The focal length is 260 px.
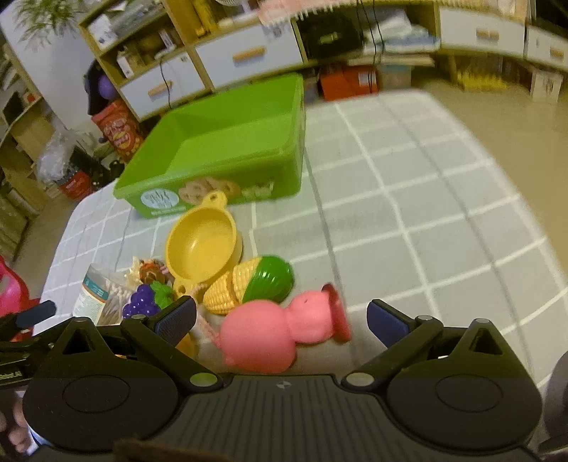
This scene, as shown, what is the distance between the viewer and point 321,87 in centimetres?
93.9

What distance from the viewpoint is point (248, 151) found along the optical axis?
0.368 m

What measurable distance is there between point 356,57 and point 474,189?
2.693 ft

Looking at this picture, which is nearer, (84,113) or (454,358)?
(454,358)

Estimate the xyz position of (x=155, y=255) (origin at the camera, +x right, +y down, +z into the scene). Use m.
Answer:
(-0.159, 0.018, 0.303)

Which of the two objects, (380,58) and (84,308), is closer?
(84,308)

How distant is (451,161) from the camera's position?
0.829ft

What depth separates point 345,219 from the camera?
0.251 metres

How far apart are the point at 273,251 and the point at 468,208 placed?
201mm

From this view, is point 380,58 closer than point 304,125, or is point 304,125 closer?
point 304,125

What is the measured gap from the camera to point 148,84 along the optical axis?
0.852 m

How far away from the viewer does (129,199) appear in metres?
0.310

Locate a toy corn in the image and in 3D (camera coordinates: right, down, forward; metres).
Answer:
[252, 284], at (-0.023, 0.033, 0.198)

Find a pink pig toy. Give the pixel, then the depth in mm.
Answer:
(277, 334), 162 mm

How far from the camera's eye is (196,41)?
749mm

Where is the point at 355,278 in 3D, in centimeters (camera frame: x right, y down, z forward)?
(6.1, 3.1, 21.5)

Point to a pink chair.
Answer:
(11,295)

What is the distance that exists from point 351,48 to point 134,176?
0.833 metres

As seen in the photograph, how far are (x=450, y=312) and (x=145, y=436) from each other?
0.210 meters

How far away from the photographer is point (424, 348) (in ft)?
0.228
